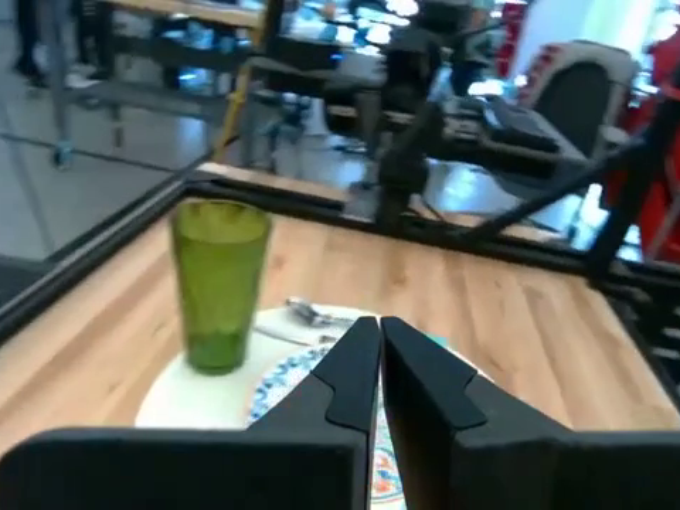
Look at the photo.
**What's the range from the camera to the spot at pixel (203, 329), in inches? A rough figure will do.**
17in

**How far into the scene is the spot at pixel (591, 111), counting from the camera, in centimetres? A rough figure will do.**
207cm

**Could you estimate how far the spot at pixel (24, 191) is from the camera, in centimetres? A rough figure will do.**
223cm

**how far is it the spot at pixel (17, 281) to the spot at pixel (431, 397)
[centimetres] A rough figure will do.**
59cm

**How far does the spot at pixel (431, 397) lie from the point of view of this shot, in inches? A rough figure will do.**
3in

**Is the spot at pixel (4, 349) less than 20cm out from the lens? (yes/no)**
No

